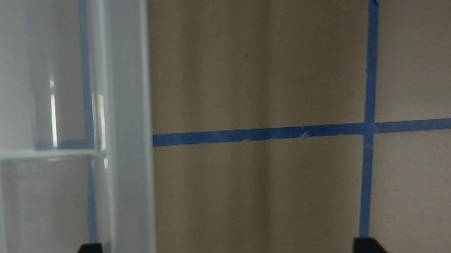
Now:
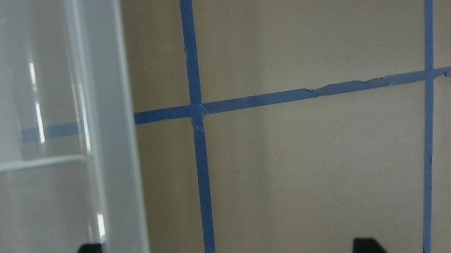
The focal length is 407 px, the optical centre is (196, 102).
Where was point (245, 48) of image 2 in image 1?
[418, 74]
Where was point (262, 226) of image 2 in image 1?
[411, 247]
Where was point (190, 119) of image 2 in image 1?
[362, 136]
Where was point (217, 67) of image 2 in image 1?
[392, 90]
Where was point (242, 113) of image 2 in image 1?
[407, 135]
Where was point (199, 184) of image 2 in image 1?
[361, 199]
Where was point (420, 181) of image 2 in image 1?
out of view
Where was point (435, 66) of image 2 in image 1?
out of view
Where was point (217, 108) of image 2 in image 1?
[387, 129]
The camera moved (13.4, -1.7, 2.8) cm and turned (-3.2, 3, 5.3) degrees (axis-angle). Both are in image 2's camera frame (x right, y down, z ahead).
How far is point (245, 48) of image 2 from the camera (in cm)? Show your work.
Same point in image 1: (418, 74)
Lens distortion: small
Without the rotation = (418, 74) rotated by (3.2, -3, -5.3) degrees = (388, 33)
Parallax in x = 388 − 245 = 143 px
Pixels from centre = 388 − 196 = 192 px
Depth = (focal length × move right − pixels from centre × move ahead) / parallax = (407 × 13.4 − 192 × 2.8) / 143 = (5453.8 − 537.6) / 143 = 4916.2 / 143 = 34.4 cm
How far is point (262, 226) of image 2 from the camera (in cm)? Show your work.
Same point in image 1: (411, 247)
Lens distortion: small
Without the rotation = (411, 247) rotated by (3.2, -3, -5.3) degrees = (392, 200)
Parallax in x = 392 − 262 = 130 px
Pixels from centre = 392 − 196 = 196 px
Depth = (focal length × move right − pixels from centre × move ahead) / parallax = (407 × 13.4 − 196 × 2.8) / 130 = (5453.8 − 548.8) / 130 = 4905 / 130 = 37.7 cm
